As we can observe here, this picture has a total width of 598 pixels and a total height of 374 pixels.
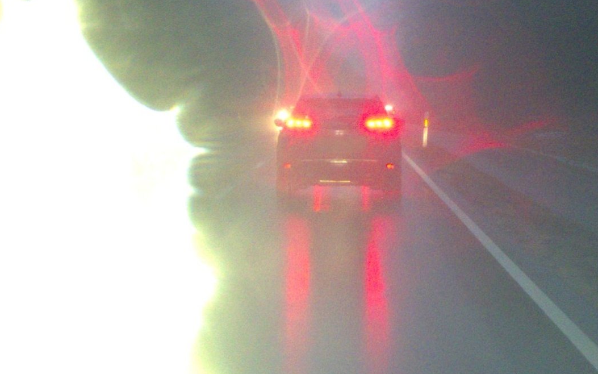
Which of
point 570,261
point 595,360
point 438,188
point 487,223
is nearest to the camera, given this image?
point 595,360

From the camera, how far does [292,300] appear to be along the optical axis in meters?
26.1

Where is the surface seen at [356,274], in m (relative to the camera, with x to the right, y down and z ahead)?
(0.76, 1.16, 25.98)

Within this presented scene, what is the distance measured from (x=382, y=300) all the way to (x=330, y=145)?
2163 millimetres

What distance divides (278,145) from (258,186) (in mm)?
609

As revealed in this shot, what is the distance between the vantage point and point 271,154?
85.3ft

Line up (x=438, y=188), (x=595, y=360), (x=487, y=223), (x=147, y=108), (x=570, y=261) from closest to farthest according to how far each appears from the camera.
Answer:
(x=595, y=360) < (x=570, y=261) < (x=487, y=223) < (x=438, y=188) < (x=147, y=108)

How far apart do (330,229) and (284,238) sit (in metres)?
0.64

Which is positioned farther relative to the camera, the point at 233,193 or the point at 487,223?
the point at 233,193

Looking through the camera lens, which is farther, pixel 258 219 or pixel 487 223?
pixel 258 219

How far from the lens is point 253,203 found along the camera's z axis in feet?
85.5

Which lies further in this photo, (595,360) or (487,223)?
(487,223)

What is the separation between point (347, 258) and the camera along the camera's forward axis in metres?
26.0

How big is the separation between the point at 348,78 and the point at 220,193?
230cm

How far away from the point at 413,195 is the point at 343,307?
1.75 m

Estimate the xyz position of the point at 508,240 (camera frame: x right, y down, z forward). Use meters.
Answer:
(2.19, 0.56, 20.32)

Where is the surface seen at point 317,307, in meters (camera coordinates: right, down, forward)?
(0.25, 1.60, 26.13)

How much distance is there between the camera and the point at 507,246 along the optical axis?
19567 millimetres

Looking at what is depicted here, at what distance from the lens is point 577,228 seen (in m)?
23.8

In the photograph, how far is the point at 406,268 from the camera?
2593 cm

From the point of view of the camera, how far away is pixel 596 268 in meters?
17.3

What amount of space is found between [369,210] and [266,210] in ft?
4.62

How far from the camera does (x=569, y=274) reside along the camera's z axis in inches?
681
